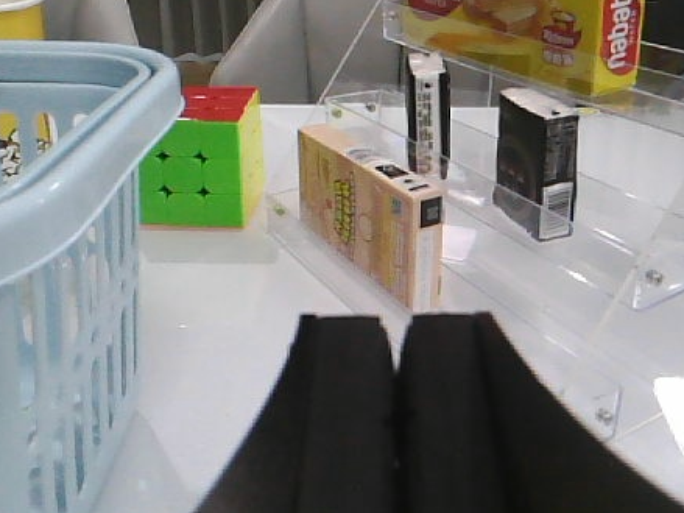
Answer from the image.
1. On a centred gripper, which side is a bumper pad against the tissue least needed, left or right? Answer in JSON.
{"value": "left"}
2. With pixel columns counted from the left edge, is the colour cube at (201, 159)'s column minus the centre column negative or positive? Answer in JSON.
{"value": "negative"}
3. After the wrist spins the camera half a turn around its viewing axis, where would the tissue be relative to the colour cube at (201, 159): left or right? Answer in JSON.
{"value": "left"}
